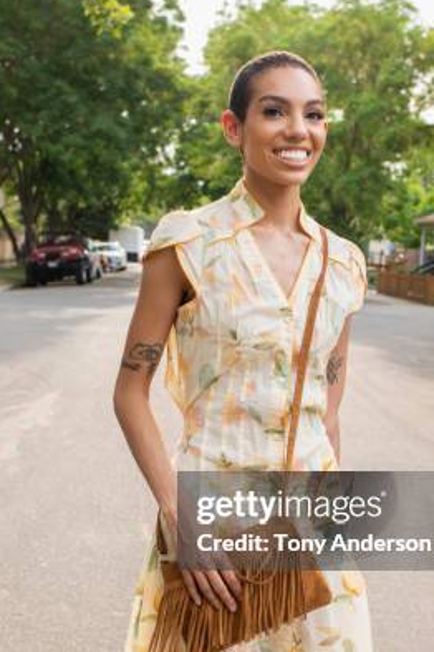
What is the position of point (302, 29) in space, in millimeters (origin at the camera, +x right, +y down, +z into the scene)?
(3592, -12463, 46768)

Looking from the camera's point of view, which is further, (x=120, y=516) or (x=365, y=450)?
(x=365, y=450)

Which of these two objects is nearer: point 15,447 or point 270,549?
point 270,549

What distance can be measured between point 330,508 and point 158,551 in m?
0.38

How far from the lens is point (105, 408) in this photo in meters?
10.8

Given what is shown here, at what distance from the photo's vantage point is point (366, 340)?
20.9 metres

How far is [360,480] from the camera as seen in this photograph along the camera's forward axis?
238 centimetres

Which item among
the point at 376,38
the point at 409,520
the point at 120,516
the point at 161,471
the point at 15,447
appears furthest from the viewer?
the point at 376,38

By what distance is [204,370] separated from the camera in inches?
91.8

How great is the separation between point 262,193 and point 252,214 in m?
0.06

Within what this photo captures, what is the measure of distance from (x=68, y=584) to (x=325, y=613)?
327cm

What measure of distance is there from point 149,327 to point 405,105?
4540 centimetres

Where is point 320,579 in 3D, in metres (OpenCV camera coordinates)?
(0.22, 0.53, 2.32)

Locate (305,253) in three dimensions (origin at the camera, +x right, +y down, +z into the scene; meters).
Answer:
(0.19, -0.16, 2.43)

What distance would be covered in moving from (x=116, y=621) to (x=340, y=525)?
110 inches

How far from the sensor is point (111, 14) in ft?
54.0

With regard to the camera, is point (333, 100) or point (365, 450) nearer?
point (365, 450)

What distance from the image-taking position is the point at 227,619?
7.47 feet

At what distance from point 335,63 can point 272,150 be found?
149 ft

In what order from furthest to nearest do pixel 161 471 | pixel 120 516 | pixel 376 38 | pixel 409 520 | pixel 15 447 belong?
pixel 376 38 > pixel 15 447 > pixel 120 516 > pixel 409 520 > pixel 161 471

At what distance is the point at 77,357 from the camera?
49.8ft

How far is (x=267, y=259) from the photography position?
237 centimetres

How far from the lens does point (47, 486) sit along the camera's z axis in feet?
24.5
